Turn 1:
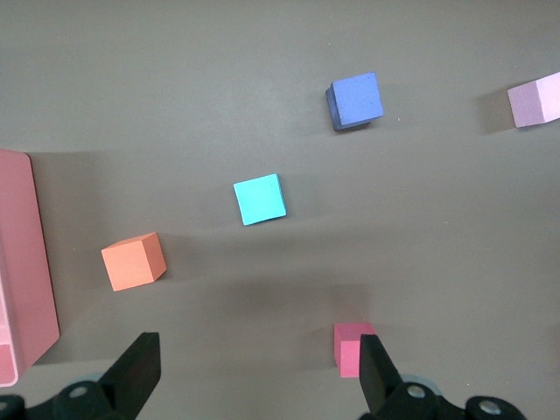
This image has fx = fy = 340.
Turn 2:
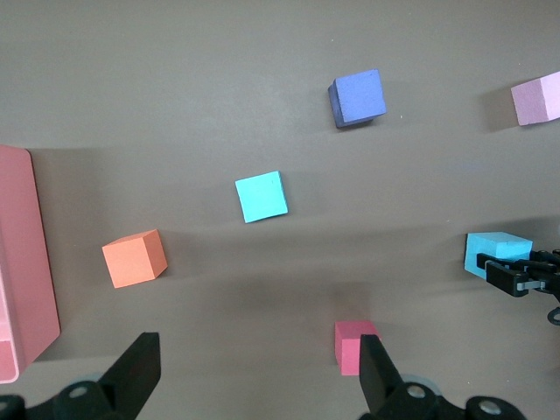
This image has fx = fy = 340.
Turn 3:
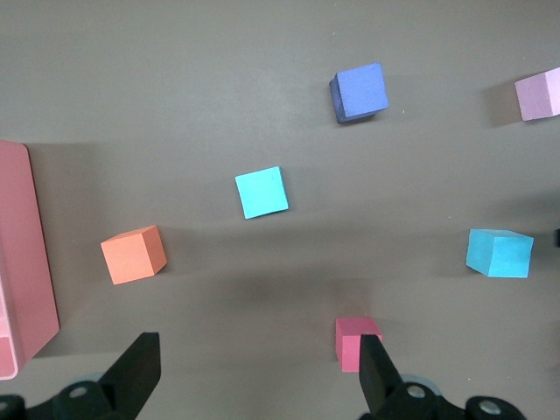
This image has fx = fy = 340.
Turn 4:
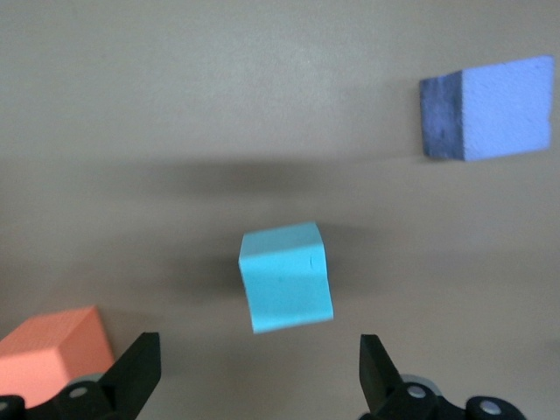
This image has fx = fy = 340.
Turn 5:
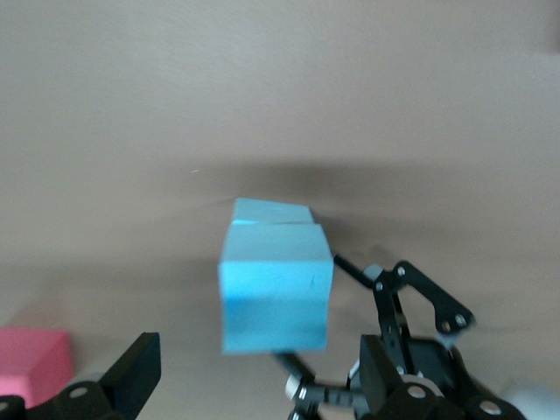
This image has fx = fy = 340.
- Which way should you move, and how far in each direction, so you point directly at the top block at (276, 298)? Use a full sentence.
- The gripper is lined up with the top block at (276, 298) once it moves 7mm to the right and 13mm up.
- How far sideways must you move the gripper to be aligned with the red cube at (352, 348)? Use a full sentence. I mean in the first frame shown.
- Measured sideways from the fingers, the position of the red cube at (352, 348) is 112mm to the right.
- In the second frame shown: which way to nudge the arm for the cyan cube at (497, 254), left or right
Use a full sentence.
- To reach the cyan cube at (497, 254), the hand has to go right.
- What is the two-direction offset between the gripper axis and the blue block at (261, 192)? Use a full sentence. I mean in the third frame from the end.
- Aligning the claw with the blue block at (261, 192) in the gripper's frame takes 19mm to the left and 65mm up.
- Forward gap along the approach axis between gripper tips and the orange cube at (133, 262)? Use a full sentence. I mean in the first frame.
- Projected onto the approach axis, the distance from the fingertips to the orange cube at (133, 262) comes to 305mm.
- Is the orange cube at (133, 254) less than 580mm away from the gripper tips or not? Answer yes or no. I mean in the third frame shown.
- Yes
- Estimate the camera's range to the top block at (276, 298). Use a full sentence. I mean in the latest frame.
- The picture puts the top block at (276, 298) at a depth of 187mm.
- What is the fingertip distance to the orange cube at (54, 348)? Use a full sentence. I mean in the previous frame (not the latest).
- The distance separating the orange cube at (54, 348) from the fingertips is 182mm.
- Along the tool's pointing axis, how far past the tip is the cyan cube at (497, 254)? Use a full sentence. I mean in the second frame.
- The fingertips would draw even with the cyan cube at (497, 254) after a forward move of 306mm.
